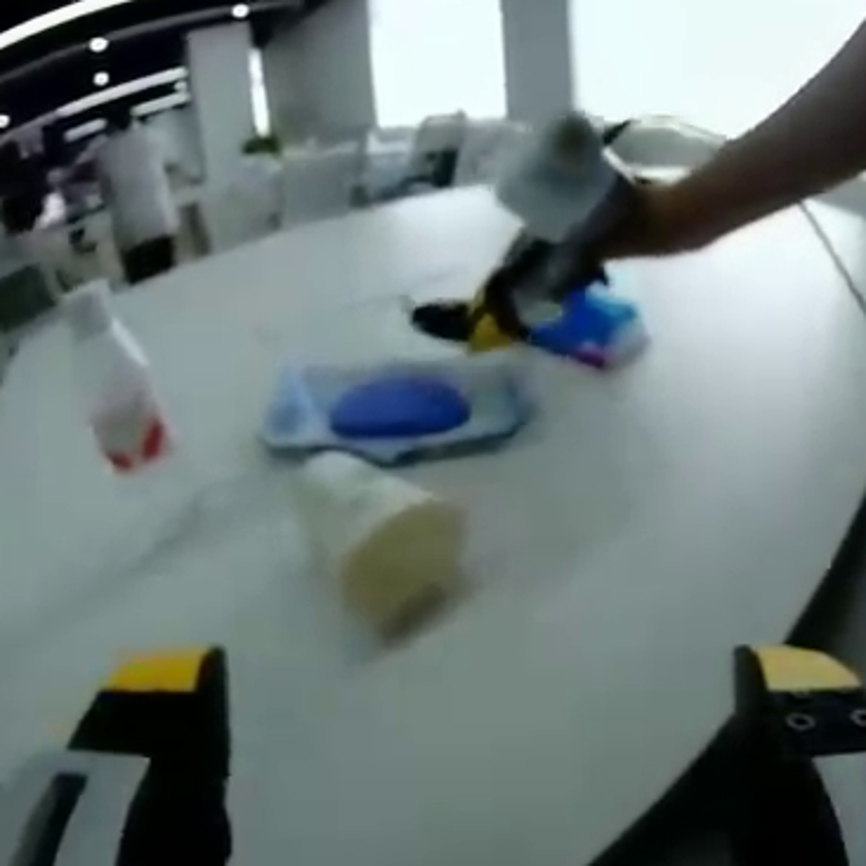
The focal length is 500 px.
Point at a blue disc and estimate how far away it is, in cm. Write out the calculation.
Position in the image: (402, 407)
Opposite edges: (333, 407), (468, 407)
Size in pixels = 468 - 333 = 135 px
True size: about 10.7 cm
Distance from the camera = focal length * true size / size in pixels = 500 * 10.7 / 135 = 39.6 cm
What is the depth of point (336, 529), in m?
0.229
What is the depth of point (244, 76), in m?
3.823
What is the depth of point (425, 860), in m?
0.150
